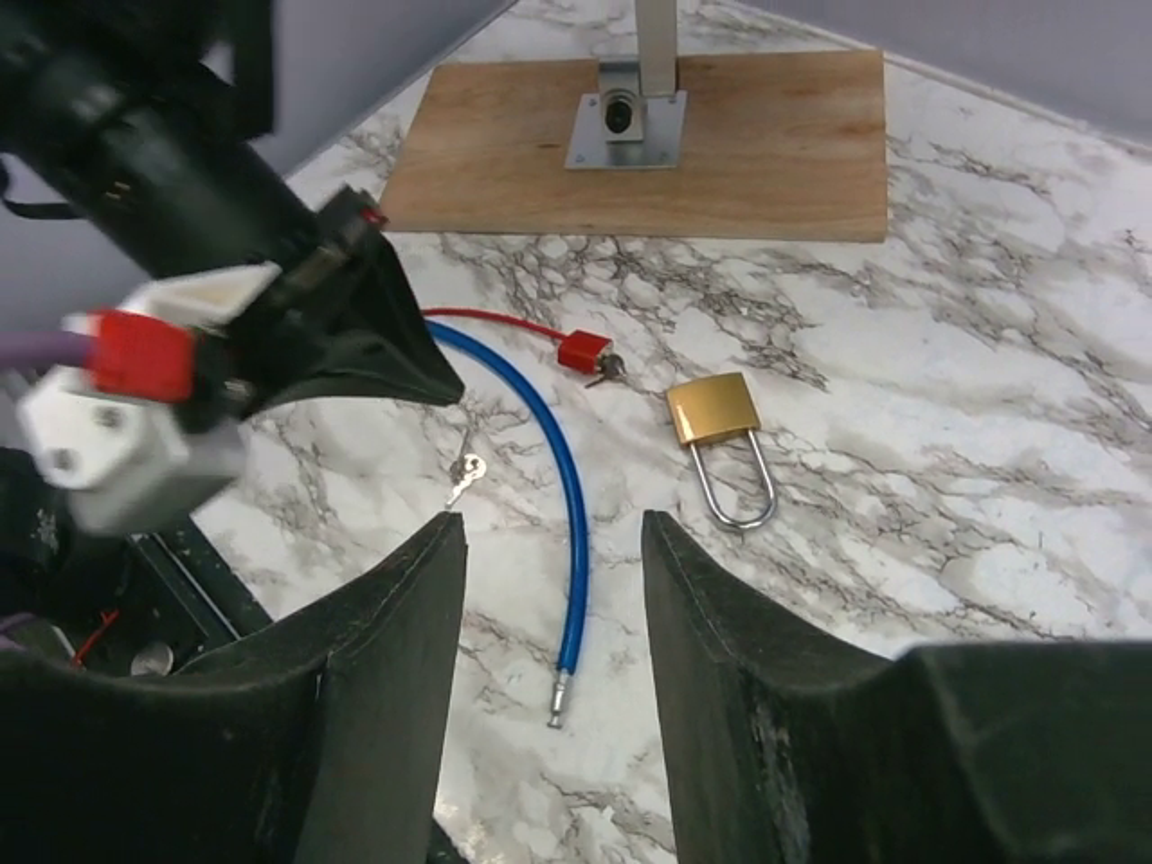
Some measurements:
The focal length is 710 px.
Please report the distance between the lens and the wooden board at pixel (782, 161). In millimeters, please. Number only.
593
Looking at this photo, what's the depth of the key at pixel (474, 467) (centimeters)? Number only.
51.8
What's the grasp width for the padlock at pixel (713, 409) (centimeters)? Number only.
4.6
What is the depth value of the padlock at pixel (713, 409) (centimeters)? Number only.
49.1
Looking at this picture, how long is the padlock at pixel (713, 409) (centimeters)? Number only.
11.2
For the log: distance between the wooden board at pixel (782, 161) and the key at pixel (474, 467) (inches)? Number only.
14.3
